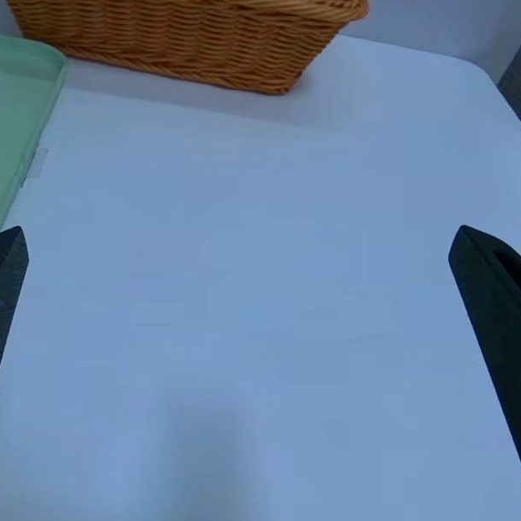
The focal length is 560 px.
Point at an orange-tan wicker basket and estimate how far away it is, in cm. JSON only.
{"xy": [236, 34], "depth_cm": 41.4}
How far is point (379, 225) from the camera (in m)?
0.367
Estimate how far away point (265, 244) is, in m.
0.334
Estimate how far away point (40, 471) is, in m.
0.219
